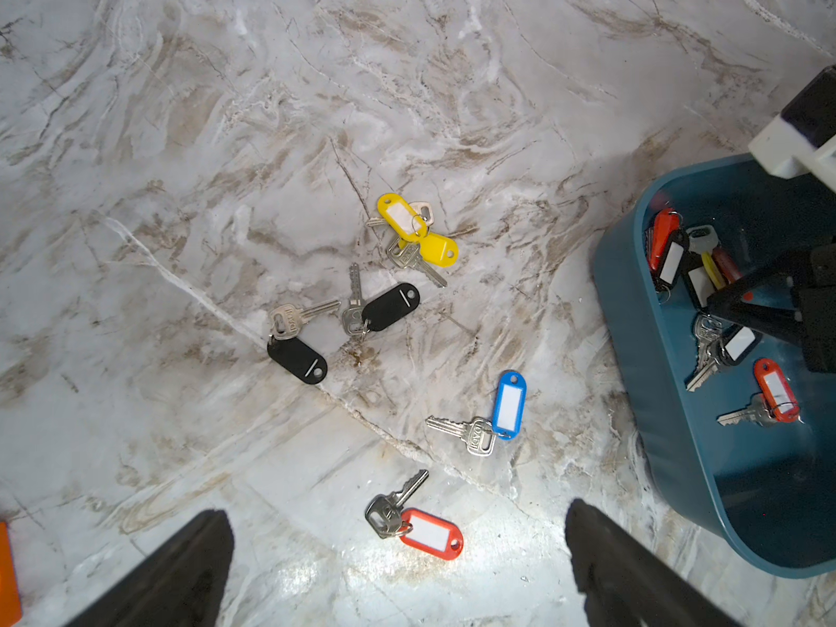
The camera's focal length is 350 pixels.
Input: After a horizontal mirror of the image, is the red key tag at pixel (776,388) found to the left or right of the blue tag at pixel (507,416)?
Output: left
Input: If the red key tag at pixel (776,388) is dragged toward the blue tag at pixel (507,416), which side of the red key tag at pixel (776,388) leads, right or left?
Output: left
